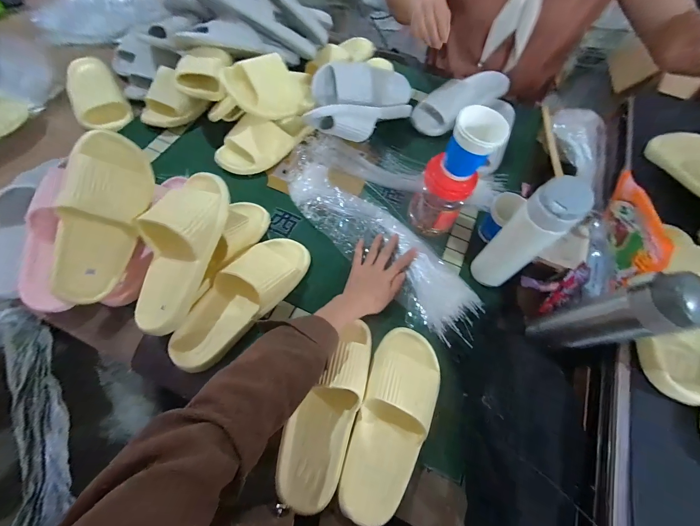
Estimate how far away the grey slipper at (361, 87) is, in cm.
68.2
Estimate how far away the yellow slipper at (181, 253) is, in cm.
44.8
